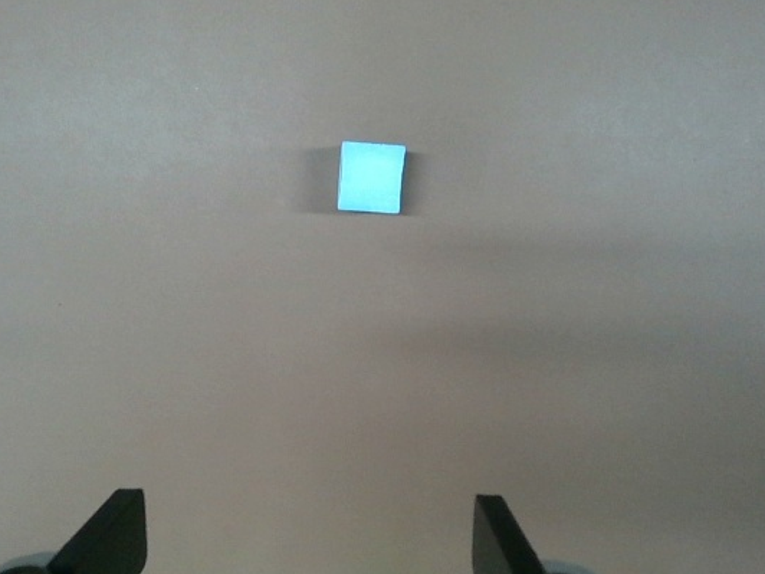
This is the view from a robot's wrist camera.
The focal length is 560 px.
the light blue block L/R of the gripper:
right
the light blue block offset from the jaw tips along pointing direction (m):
0.362
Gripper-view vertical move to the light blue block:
up
